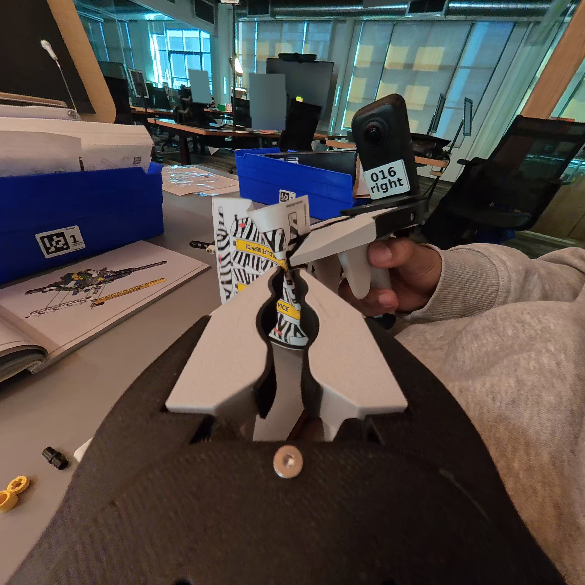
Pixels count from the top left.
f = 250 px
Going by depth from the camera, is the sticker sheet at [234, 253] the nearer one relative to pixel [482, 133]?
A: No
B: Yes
B
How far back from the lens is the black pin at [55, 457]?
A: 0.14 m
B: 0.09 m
A
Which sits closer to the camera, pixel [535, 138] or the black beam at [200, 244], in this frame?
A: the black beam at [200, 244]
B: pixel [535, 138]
A
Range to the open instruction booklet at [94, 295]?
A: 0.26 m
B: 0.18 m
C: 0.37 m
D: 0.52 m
A
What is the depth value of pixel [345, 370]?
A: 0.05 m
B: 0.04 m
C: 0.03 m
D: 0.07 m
D
